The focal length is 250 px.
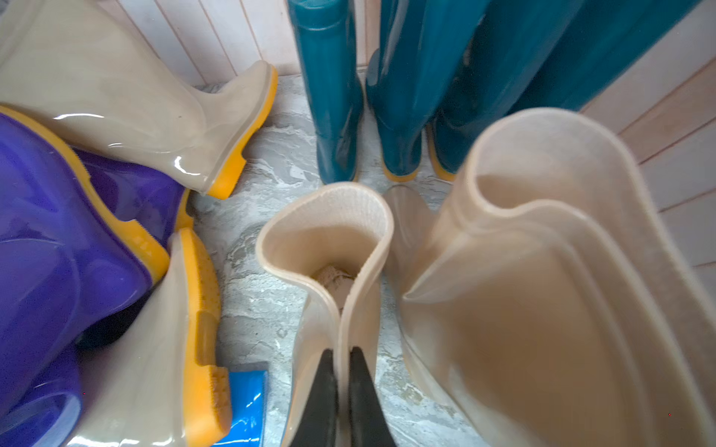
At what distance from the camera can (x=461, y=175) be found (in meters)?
0.098

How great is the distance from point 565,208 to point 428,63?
0.164m

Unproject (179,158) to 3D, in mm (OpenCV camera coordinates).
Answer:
(-226, -80, 345)

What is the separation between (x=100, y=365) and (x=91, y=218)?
14.1cm

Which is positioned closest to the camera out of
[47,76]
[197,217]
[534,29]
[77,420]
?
[534,29]

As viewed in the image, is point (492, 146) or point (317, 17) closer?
point (492, 146)

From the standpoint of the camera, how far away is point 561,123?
0.095 metres

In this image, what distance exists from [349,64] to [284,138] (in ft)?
0.927

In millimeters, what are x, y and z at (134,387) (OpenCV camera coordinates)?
(-206, 155, 247)

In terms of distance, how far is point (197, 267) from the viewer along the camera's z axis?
303 millimetres

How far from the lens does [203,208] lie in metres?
0.428

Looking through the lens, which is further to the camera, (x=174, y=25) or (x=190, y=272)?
(x=174, y=25)

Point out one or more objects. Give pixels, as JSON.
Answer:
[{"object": "upright beige boot", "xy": [332, 217]}]

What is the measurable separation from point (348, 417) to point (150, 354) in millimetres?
292

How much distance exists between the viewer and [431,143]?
0.391 metres

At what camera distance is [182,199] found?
1.258 ft

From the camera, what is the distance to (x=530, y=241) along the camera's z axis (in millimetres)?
103

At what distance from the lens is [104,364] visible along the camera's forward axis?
0.843 feet
